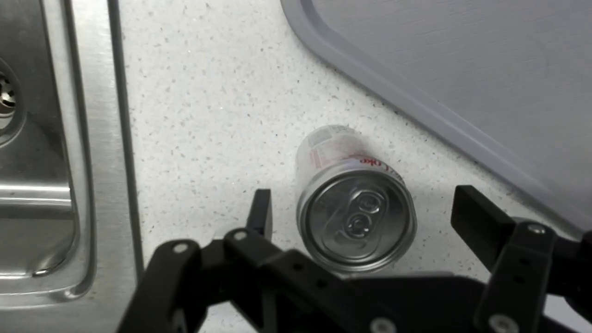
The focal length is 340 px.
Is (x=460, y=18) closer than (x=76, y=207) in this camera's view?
Yes

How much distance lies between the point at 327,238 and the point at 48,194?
0.338m

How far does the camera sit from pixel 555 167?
0.866 feet

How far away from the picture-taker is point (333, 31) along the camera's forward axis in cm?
23.1

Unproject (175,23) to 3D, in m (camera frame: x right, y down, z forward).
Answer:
(-0.083, -0.096, 0.227)

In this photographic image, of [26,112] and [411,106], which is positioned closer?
[411,106]

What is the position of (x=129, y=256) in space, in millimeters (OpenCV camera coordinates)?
(-133, 70, 267)

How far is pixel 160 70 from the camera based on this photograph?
0.235m

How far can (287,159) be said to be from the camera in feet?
0.835

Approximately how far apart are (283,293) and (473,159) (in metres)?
0.219

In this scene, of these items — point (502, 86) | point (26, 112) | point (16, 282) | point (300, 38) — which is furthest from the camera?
point (26, 112)

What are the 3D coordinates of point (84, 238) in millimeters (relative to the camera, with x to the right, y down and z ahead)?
(-168, 56, 267)

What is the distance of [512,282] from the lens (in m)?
0.086

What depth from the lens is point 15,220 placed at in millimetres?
347

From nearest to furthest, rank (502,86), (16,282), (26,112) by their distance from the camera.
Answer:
(502,86), (16,282), (26,112)

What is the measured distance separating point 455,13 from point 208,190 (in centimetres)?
21.6

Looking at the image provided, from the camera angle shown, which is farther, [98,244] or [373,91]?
[98,244]

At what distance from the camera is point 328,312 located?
0.245 ft

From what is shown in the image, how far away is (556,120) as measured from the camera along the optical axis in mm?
254

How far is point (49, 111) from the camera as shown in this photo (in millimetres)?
357

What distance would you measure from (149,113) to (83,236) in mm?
114

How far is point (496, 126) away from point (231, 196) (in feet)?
0.678

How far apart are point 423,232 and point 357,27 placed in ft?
0.546
